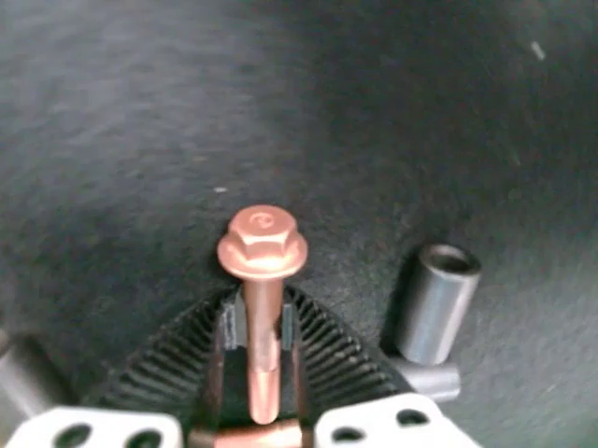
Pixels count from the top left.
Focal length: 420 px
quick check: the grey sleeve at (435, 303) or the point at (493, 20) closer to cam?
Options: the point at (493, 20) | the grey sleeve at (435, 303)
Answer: the point at (493, 20)
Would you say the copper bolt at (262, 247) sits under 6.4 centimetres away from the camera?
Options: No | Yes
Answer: No
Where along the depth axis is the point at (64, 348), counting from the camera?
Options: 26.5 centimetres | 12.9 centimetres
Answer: 12.9 centimetres
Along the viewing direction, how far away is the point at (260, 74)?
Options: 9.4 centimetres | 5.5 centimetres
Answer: 9.4 centimetres
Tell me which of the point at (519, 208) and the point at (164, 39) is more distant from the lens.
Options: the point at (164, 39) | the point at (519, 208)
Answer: the point at (519, 208)
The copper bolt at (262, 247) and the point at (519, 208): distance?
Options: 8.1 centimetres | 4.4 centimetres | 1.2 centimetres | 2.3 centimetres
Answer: 8.1 centimetres
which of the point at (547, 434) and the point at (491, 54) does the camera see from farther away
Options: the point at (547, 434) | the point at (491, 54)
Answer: the point at (547, 434)
